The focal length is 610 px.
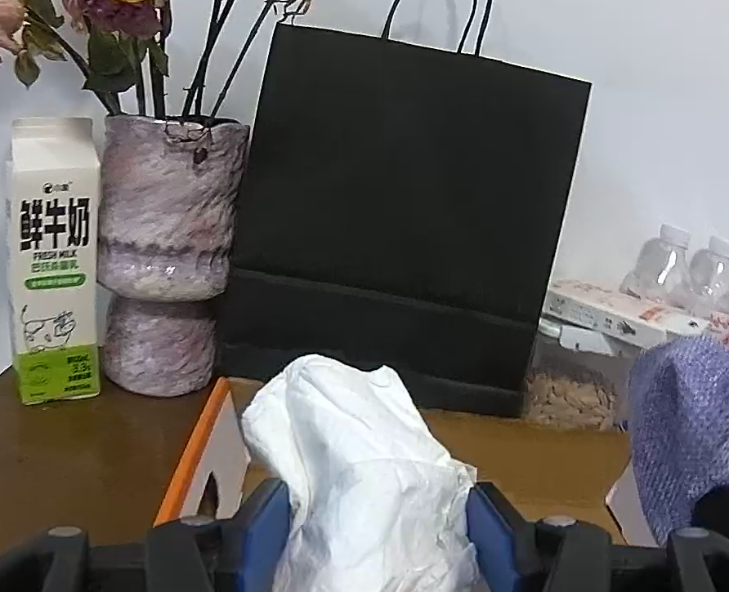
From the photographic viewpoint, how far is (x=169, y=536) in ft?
0.303

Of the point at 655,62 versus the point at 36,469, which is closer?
the point at 36,469

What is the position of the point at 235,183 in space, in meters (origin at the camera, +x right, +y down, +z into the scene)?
(-0.106, -0.094, 0.491)

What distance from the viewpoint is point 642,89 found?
54.1 centimetres

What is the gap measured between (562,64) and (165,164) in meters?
0.375

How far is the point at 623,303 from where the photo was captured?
510mm

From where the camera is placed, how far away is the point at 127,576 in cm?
8.8

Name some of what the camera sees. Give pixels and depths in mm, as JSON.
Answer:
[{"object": "crumpled white plastic bag", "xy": [362, 493], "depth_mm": 134}, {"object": "milk carton", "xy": [51, 256], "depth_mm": 436}, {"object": "open orange cardboard box", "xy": [194, 455], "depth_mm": 318}, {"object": "pouch", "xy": [686, 430], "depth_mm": 149}, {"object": "black paper bag", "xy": [407, 207], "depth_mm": 471}]

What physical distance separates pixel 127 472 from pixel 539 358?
353mm

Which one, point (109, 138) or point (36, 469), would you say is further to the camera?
point (109, 138)

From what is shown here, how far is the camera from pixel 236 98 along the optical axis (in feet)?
1.840

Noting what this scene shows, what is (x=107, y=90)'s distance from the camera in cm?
43.4

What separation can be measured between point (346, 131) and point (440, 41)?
0.162 m

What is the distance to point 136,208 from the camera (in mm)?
454

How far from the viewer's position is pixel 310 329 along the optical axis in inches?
19.58

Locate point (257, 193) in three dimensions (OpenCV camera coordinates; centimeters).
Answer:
(-8.4, -8.1, 47.1)

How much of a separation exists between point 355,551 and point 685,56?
0.604m

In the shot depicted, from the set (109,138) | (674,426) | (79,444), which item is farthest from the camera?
(109,138)
